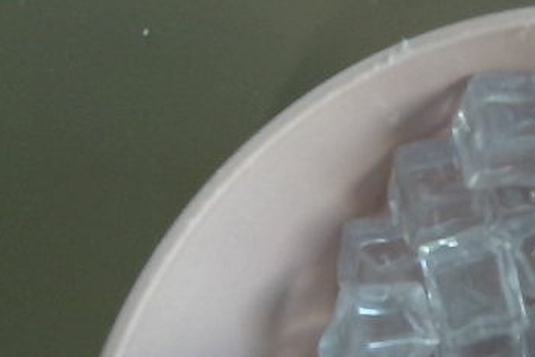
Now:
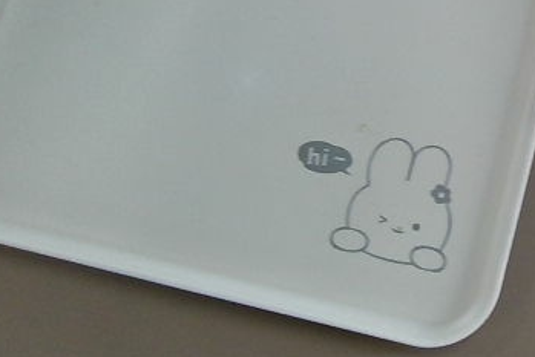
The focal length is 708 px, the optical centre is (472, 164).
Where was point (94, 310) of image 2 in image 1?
out of view
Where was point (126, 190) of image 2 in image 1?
out of view
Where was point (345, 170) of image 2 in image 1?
out of view
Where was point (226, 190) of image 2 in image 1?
out of view
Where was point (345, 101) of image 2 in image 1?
out of view
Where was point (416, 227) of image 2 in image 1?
out of view
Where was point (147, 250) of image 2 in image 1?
out of view
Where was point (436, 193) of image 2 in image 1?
out of view
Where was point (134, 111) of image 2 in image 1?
out of view
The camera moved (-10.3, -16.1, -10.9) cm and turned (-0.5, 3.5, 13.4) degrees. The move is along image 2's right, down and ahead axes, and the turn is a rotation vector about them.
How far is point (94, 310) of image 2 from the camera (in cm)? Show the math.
Same point in image 1: out of view, so can't triangulate
Estimated depth ≈ 35.4 cm
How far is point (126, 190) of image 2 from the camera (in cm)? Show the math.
Same point in image 1: out of view, so can't triangulate
Estimated depth ≈ 36.3 cm
